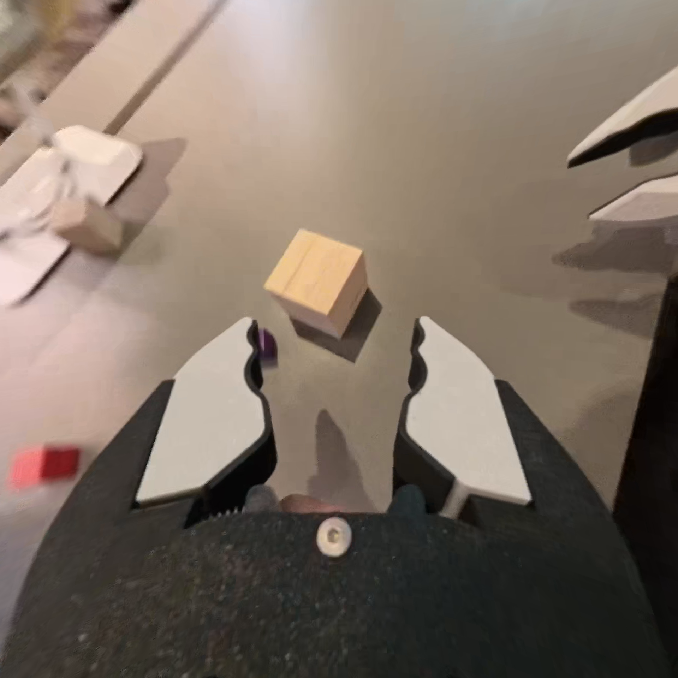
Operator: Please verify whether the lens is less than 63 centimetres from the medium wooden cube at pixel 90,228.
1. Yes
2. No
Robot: 1
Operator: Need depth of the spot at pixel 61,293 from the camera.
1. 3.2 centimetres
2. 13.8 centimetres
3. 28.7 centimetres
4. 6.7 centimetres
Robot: 3
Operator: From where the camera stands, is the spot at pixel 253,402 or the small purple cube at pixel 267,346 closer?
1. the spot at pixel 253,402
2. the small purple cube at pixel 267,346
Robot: 1
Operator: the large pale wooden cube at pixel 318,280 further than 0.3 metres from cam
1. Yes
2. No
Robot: 2
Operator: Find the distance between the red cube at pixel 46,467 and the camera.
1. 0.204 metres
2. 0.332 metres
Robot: 1
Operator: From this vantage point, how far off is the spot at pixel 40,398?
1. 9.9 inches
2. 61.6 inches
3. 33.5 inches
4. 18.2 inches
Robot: 1
